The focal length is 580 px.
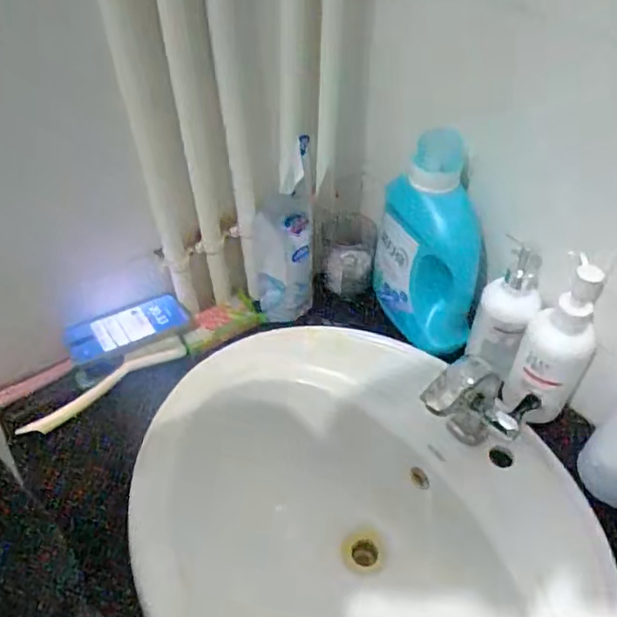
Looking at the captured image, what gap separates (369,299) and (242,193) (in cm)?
23.5

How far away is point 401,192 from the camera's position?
0.684 metres

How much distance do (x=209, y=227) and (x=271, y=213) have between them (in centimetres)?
9.6

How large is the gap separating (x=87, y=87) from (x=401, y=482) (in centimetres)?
57.6

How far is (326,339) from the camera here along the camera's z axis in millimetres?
769

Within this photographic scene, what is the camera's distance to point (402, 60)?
1.656 feet

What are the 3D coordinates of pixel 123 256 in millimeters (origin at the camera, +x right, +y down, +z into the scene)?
(-236, -66, 740)

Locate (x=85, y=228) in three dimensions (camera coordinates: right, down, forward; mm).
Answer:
(-276, -99, 719)

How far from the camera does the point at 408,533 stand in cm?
71.4

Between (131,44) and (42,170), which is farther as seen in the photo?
(42,170)

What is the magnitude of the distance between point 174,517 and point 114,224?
14.05 inches

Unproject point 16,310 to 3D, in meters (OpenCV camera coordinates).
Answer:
(-0.366, 0.003, 0.729)

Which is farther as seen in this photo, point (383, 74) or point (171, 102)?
point (171, 102)

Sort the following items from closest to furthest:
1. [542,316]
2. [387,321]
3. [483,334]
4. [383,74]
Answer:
[383,74]
[542,316]
[483,334]
[387,321]

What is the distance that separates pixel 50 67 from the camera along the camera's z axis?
24.01 inches

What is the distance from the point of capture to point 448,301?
723 millimetres

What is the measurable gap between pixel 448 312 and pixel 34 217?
52.3cm

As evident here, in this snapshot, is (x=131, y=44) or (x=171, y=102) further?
(x=171, y=102)

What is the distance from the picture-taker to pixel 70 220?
2.337ft

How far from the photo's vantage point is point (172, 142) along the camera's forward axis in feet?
2.241

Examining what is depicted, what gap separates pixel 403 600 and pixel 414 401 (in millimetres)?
223

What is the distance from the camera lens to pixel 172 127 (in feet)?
2.207

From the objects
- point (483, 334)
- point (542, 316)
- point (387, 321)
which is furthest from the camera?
point (387, 321)
